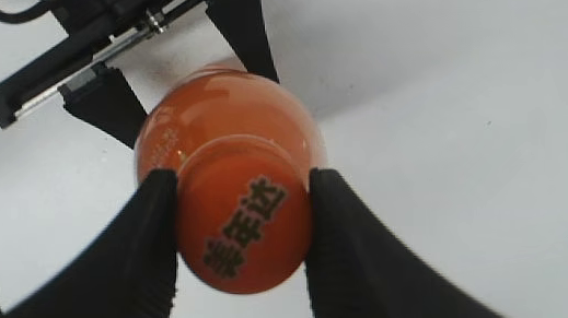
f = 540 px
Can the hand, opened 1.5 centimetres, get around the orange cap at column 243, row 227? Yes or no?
No.

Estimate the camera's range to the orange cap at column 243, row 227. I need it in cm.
10.2

